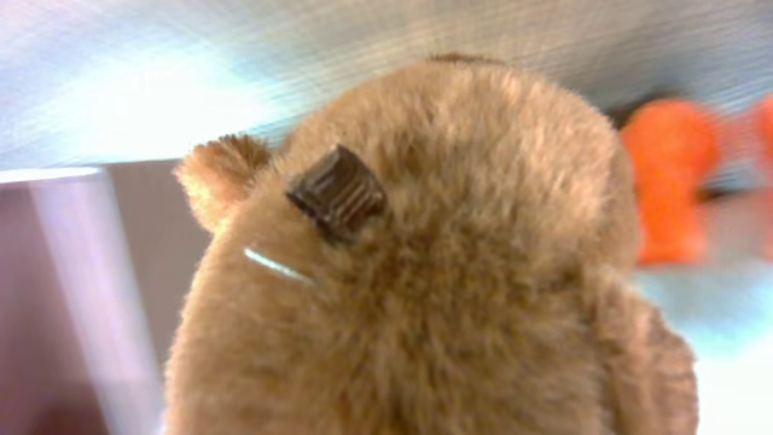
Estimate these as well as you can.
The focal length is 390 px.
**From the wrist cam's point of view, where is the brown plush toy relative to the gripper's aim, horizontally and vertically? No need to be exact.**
right by 1 centimeter / up by 3 centimeters

